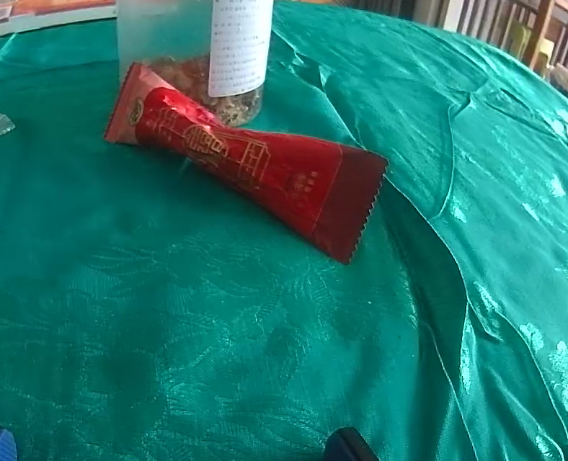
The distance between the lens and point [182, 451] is 104 mm.
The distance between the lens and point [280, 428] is 115 mm.
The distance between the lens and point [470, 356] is 146 mm.
